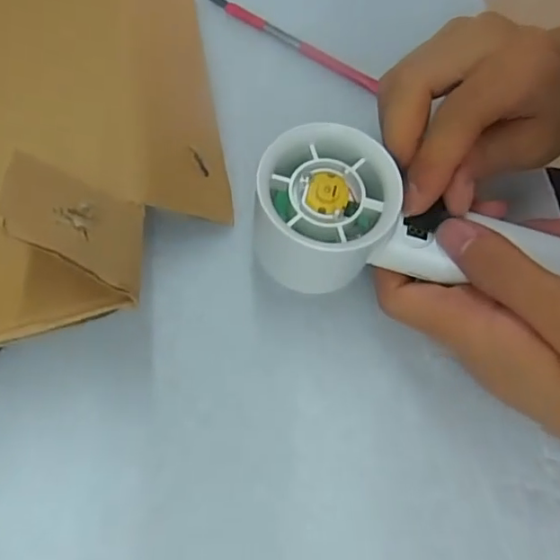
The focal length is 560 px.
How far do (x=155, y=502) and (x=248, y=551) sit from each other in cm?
4.1

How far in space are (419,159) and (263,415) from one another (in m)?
0.126

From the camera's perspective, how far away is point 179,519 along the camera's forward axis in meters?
0.245

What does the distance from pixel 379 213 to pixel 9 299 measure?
5.45 inches

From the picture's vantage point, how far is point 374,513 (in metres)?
0.246

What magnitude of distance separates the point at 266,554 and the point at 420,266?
125mm

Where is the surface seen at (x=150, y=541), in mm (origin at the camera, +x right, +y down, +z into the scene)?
(-50, 96, 243)

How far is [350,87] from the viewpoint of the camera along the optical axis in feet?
0.983

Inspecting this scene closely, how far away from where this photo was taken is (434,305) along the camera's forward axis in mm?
222

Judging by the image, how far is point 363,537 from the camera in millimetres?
244

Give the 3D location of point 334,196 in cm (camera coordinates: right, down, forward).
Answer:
(2.2, -3.4, 21.9)

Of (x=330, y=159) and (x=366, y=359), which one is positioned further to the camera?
(x=366, y=359)

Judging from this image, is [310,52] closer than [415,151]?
No

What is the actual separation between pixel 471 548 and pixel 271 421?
0.089 meters

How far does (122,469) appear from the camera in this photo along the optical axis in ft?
0.816

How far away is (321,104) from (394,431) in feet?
0.545

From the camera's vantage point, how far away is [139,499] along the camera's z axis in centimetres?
24.6

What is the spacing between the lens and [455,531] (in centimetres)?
24.5

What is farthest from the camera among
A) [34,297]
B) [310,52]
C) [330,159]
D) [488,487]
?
[310,52]

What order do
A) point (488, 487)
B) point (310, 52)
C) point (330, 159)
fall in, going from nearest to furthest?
point (330, 159) → point (488, 487) → point (310, 52)

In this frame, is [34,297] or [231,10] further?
[231,10]

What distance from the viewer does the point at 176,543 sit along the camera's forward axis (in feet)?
0.795

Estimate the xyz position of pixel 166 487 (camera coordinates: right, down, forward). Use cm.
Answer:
(-4.6, 7.9, 24.8)
